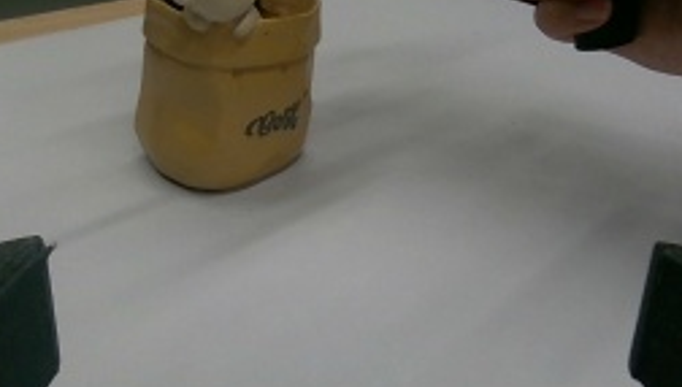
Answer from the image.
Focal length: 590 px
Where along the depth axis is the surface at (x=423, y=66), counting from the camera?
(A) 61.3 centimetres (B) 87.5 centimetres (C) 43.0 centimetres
C
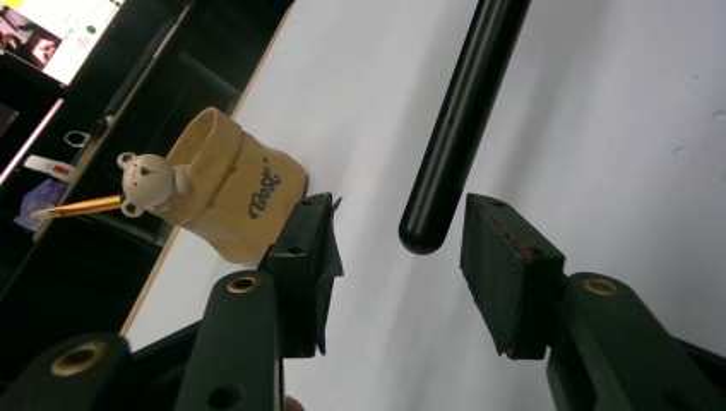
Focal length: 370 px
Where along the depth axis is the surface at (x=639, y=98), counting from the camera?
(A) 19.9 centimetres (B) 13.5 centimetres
B
